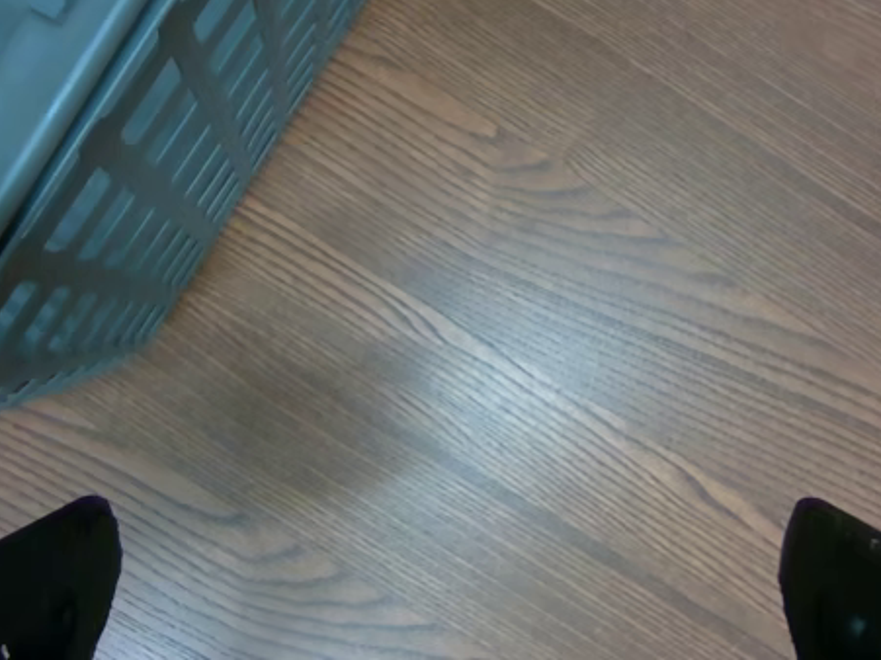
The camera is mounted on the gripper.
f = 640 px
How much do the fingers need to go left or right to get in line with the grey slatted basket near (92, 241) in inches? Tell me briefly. 4.1 in left, roughly.
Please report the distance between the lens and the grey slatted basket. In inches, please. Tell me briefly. Around 7.5 in.
